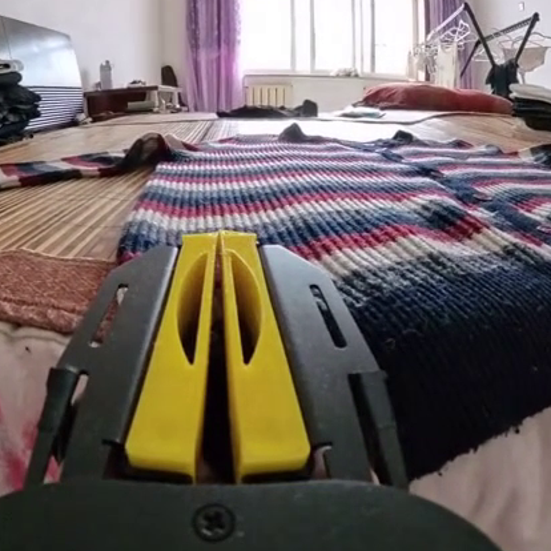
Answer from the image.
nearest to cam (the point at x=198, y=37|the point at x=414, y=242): the point at x=414, y=242
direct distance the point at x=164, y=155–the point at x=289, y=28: 15.4 ft
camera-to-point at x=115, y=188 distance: 1.3 ft
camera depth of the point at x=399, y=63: 14.4 ft
